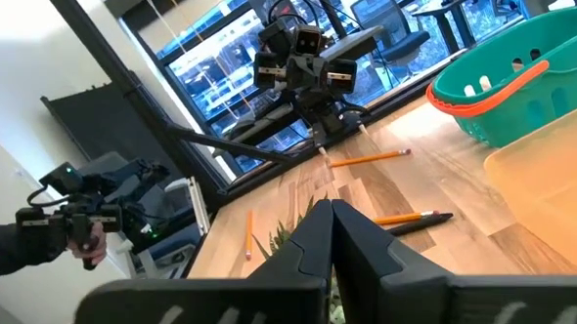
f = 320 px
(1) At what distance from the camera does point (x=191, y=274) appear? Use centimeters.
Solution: Its depth is about 58.9 centimetres.
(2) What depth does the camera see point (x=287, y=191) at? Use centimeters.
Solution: Maybe 67.2 centimetres.
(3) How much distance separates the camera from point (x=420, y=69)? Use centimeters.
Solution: That's 326.8 centimetres.
